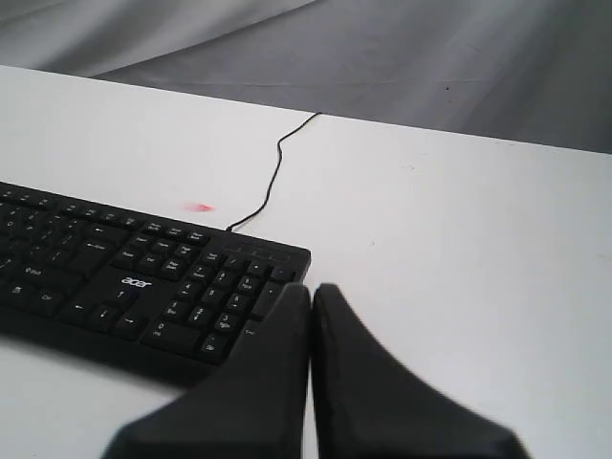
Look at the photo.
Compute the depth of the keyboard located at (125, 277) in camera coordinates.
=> 13.7 in
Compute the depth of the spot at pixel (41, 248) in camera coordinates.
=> 14.6 in
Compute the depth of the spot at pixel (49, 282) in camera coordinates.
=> 13.4 in
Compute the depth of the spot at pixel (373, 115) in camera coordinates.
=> 50.6 in
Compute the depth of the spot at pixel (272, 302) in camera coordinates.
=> 13.1 in
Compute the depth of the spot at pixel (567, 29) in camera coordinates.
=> 42.3 in
